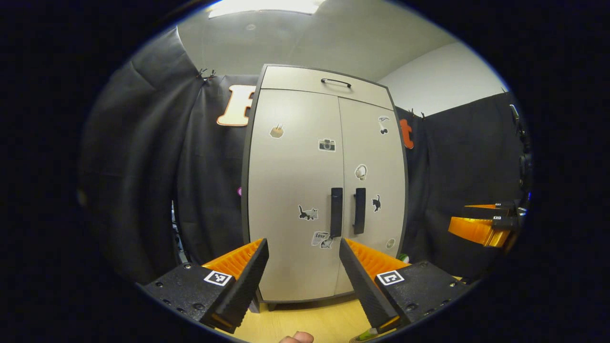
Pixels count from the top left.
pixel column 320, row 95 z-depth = 434 mm
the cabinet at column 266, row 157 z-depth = 375 mm
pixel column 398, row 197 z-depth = 463 mm
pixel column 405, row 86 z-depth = 1343 mm
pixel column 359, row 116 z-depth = 457 mm
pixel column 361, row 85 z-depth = 480 mm
